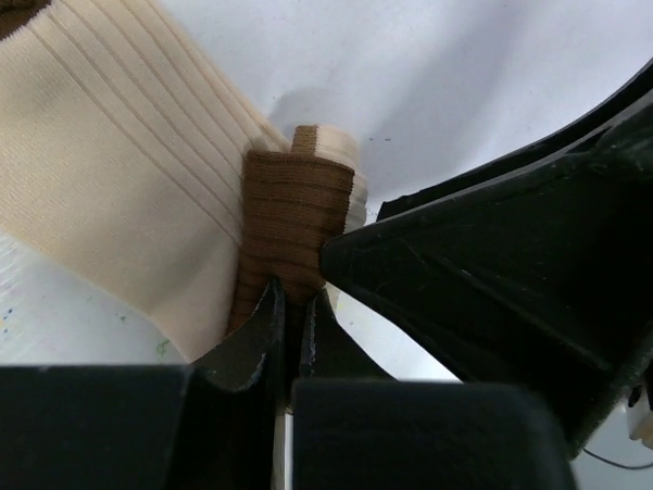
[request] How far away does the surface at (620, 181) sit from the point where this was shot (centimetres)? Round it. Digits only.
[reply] 8
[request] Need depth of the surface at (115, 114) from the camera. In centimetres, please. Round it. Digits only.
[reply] 12
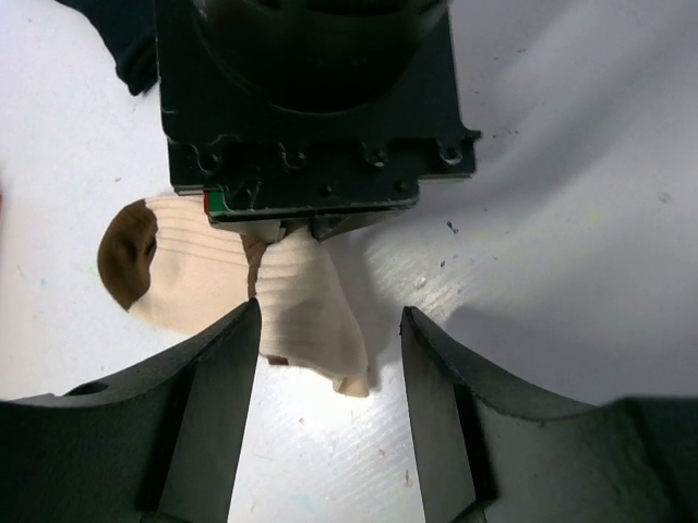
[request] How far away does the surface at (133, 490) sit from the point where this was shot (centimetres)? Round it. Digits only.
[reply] 7
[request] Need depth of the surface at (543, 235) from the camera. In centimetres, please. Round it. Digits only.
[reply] 16
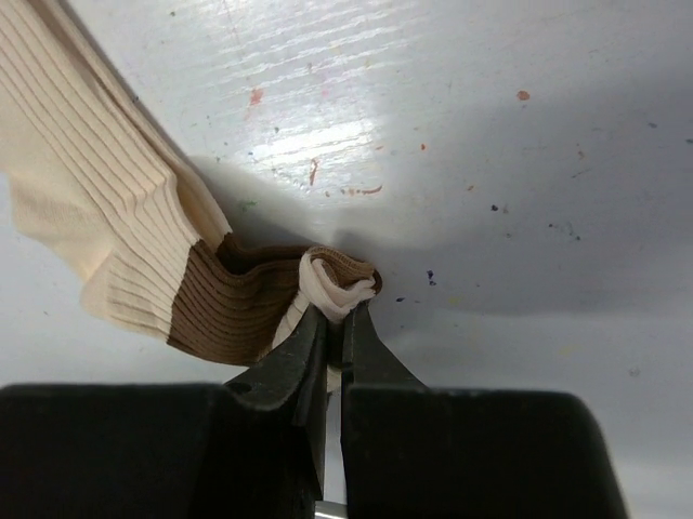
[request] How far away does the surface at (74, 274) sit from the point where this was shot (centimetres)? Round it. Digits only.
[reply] 20
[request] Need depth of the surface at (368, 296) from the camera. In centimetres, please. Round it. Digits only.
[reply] 15
